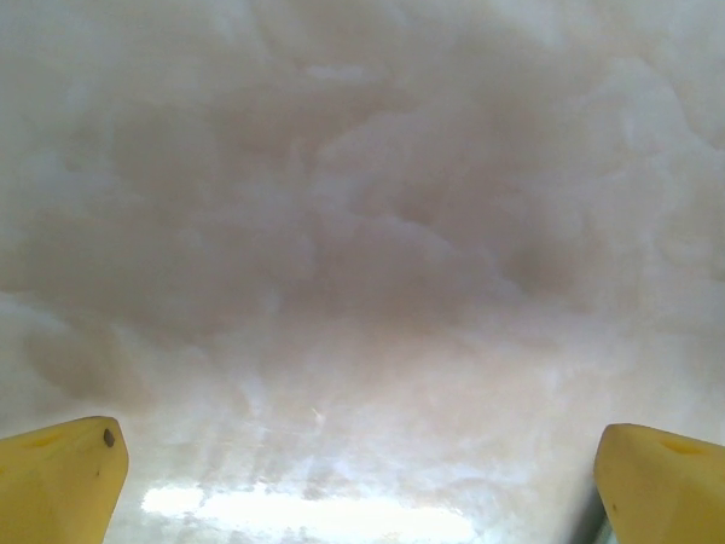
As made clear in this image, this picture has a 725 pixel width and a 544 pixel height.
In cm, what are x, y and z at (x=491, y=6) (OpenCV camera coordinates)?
(3.3, -6.8, 12.2)

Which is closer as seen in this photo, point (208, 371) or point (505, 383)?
point (208, 371)

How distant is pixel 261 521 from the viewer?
4.70 inches

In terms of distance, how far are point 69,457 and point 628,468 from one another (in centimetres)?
9.6

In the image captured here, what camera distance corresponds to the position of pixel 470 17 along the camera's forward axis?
12.1 centimetres

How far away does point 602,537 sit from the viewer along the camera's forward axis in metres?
0.14

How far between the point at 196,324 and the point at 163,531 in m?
0.05

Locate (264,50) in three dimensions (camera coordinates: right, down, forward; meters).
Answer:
(-0.022, -0.050, 0.107)

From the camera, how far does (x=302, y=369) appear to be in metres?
0.12

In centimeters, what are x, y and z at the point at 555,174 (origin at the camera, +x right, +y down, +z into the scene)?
(5.4, -2.7, 13.3)

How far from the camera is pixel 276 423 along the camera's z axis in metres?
0.12

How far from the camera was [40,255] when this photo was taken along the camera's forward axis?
0.10 metres

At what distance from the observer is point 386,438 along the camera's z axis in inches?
4.99

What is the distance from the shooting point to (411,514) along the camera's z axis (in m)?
0.13

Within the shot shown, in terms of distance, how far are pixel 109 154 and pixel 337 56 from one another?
56mm

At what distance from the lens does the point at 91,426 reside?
85 mm

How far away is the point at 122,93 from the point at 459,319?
0.319 feet

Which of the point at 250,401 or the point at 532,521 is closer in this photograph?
the point at 250,401

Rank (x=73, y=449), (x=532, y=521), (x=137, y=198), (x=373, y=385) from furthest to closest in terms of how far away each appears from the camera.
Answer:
(x=532, y=521) → (x=373, y=385) → (x=137, y=198) → (x=73, y=449)

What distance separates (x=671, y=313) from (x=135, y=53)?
0.545 feet

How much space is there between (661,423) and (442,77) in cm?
13.0

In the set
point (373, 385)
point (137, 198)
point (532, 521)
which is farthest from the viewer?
point (532, 521)
